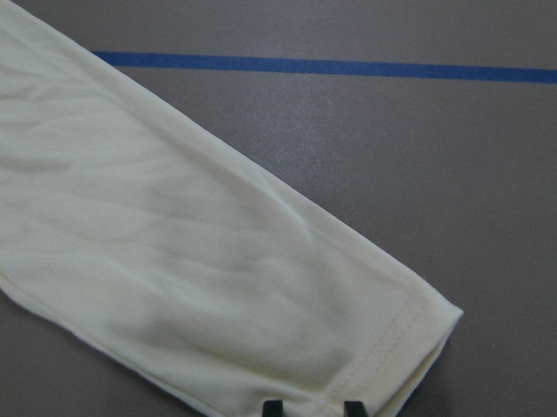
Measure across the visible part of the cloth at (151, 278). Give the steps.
Real size: about 11.1 cm
Edges: (103, 352), (236, 151)
Size in the image = sqrt((236 - 103)^2 + (352 - 151)^2) = 241 px
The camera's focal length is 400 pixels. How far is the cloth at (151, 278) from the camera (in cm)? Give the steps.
Distance from the camera = focal length * real size / size in the image = 400 * 11.1 / 241 = 18.4 cm
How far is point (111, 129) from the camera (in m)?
0.211
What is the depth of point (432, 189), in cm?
20.5
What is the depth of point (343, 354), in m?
0.172
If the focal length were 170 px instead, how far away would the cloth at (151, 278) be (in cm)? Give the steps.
Distance from the camera = focal length * real size / size in the image = 170 * 11.1 / 241 = 7.8 cm
